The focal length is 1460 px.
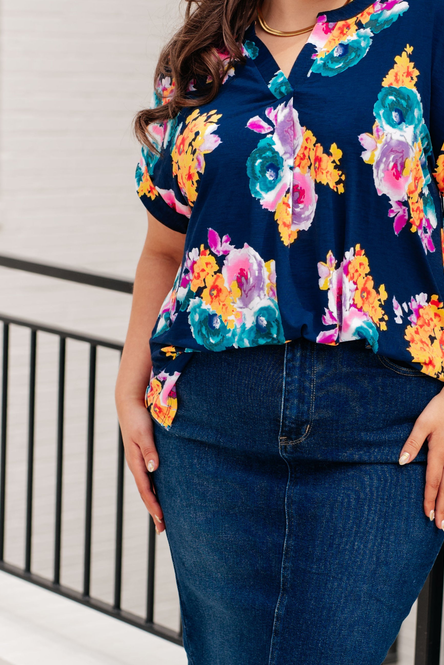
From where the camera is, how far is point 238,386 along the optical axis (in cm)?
194

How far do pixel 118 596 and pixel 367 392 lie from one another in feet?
5.20

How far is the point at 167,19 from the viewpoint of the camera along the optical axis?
18.8ft

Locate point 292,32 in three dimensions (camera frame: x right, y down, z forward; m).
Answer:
(0.10, -0.41, 2.00)

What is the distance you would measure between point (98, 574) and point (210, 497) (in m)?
4.52

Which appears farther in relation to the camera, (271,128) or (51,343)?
(51,343)

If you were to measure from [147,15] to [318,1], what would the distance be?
4381 millimetres

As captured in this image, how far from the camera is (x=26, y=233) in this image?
20.1 ft

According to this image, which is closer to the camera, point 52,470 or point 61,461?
point 61,461

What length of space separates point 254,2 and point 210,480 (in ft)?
2.18

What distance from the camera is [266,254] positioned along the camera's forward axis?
190cm

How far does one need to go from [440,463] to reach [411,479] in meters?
0.04

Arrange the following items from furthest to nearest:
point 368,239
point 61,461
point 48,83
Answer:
point 48,83 > point 61,461 > point 368,239

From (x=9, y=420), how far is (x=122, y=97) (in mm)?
1456

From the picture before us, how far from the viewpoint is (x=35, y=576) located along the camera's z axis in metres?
3.53

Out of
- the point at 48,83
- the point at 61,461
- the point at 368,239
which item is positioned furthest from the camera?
the point at 48,83

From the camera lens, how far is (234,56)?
1.99 metres

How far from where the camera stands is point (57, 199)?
20.2 feet

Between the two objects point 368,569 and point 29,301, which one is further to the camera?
point 29,301

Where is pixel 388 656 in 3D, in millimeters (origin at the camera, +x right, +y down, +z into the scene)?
(793, 1549, 6855)

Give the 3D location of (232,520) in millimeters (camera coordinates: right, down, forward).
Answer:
(14, 258, 1981)

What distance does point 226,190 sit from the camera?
6.31ft

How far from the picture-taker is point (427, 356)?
191 centimetres
